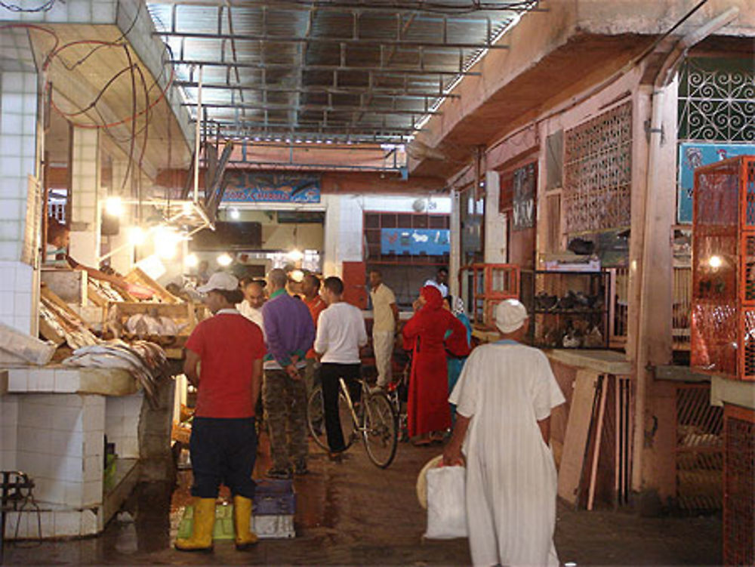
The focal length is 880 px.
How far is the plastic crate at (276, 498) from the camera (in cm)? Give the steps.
Edges: (253, 500), (295, 500)
Physical span ~ 30.7 cm
Span in pixels = 295 - 253 = 42 px
Depth = focal length * physical span / span in pixels = 880 * 30.7 / 42 = 643.2 cm
